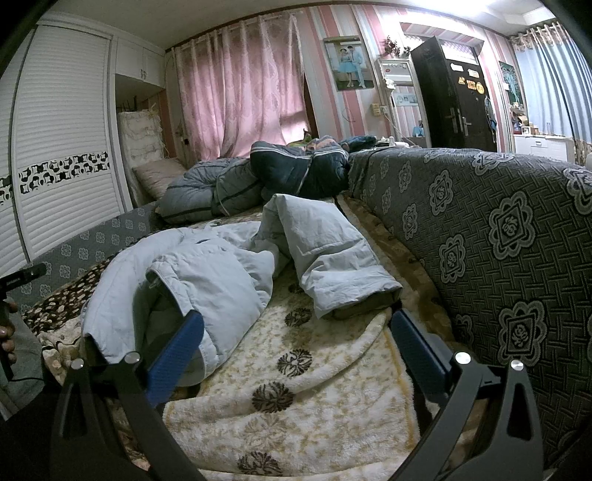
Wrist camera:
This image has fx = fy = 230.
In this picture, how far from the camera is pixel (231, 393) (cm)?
~22.1 centimetres
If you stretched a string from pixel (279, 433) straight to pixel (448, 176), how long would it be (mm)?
~433 millimetres
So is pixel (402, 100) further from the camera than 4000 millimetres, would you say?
nope
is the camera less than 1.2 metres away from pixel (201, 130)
nope
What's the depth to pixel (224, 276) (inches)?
~12.7 inches
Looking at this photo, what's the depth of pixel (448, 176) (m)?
~0.308 metres
